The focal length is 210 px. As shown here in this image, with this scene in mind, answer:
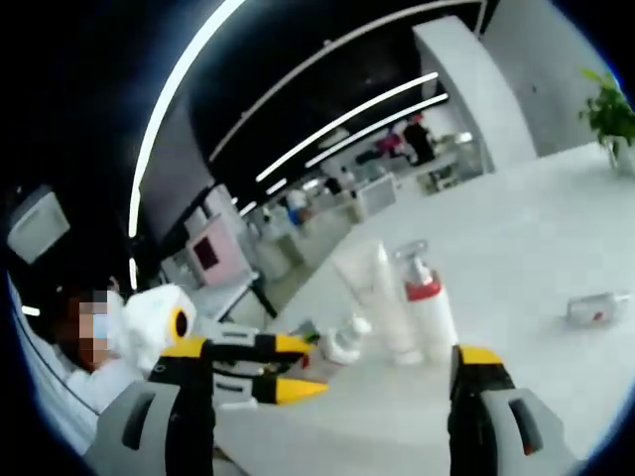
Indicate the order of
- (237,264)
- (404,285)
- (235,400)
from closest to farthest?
(235,400)
(404,285)
(237,264)

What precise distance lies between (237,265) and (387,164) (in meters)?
4.020

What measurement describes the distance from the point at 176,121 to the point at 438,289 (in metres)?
0.828

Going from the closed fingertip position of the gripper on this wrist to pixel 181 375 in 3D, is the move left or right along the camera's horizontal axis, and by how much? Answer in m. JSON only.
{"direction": "left", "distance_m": 0.073}

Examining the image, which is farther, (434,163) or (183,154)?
(434,163)

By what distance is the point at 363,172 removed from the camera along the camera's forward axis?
4085 mm

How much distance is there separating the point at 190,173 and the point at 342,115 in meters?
4.044

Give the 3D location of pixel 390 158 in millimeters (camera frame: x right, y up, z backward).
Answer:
(1218, 1827, -3888)

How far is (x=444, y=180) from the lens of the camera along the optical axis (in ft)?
7.302

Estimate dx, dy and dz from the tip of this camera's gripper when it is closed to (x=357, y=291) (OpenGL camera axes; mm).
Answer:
(19, 8, -99)

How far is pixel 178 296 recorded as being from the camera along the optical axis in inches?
5.17

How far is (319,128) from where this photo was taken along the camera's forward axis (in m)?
3.800

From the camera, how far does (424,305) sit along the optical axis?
0.189 meters

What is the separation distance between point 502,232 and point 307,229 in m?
2.580

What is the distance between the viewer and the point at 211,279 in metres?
0.763

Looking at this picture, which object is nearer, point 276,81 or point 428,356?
point 428,356

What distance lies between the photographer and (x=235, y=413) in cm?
28.3

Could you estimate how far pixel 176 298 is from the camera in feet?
0.419

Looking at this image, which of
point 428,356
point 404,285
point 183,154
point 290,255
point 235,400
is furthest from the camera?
point 290,255

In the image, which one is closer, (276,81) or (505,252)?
(505,252)

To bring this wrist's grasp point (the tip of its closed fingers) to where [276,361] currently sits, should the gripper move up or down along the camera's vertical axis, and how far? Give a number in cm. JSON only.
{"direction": "down", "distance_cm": 6.0}

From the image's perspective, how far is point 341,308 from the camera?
0.487 metres

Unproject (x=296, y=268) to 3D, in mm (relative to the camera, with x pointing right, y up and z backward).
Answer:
(-564, -335, -3437)

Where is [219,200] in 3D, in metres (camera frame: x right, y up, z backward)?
(-2.138, 0.913, -3.604)

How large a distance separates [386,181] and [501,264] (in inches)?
65.57

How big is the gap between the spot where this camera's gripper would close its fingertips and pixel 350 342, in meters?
0.029

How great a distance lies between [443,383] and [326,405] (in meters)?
0.165
